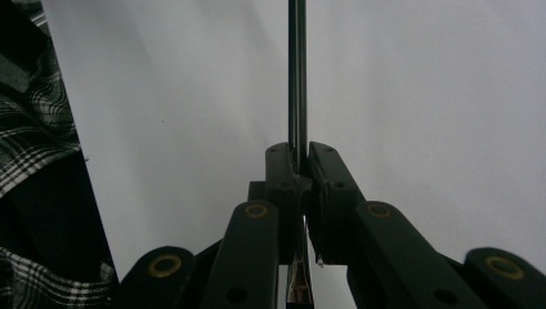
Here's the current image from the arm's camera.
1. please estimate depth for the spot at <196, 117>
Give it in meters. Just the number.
0.186
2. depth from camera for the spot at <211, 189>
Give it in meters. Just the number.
0.175
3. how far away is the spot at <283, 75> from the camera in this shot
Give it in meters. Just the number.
0.182
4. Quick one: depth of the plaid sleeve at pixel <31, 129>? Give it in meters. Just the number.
0.226
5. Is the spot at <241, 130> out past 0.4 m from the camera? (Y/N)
N
